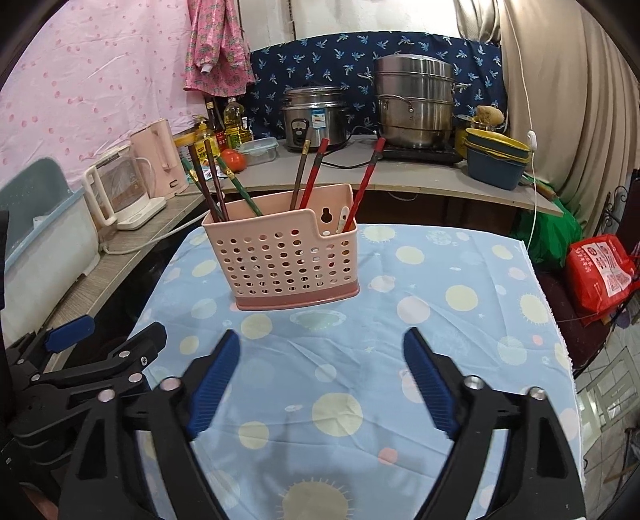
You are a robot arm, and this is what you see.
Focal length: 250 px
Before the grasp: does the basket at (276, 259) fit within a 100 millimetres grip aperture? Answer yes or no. No
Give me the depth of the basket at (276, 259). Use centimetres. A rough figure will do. Around 30 centimetres.
